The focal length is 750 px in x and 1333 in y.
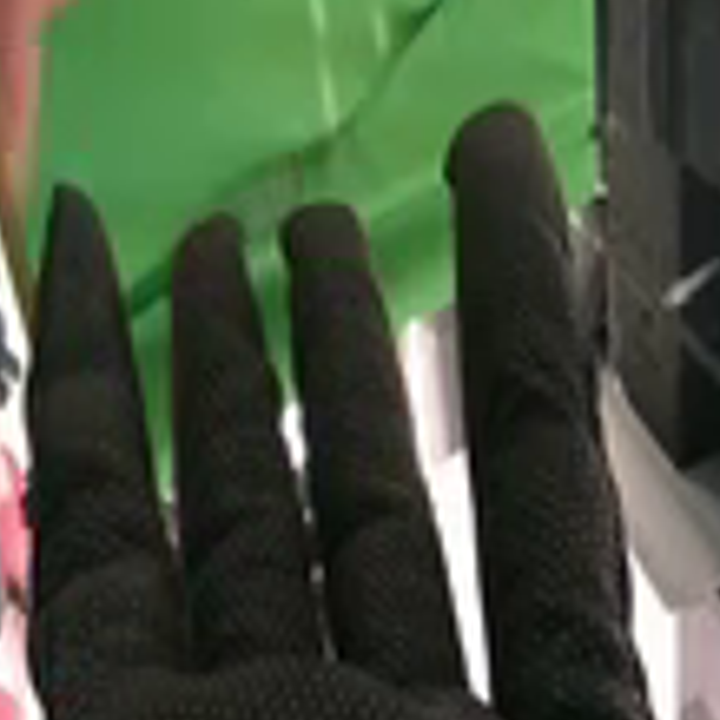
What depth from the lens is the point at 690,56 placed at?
1.87m

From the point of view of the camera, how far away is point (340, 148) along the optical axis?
49.90 inches

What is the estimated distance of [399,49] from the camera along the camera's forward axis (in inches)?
48.72

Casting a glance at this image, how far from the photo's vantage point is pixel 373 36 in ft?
4.01

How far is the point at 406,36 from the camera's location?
1.24 meters

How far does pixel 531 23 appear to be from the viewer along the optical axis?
1267 millimetres

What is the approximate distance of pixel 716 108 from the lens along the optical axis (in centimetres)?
185.4

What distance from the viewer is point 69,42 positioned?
1.13m
